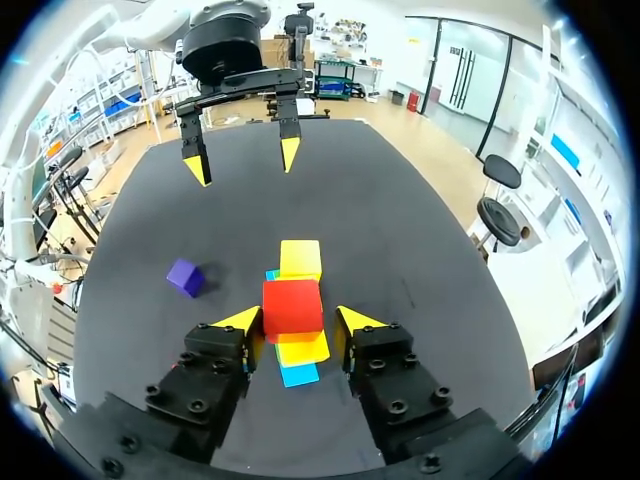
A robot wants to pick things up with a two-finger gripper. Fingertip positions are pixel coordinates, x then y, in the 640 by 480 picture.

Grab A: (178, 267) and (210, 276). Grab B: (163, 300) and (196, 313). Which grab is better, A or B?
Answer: A

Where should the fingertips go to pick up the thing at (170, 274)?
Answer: [[178, 301], [198, 263]]

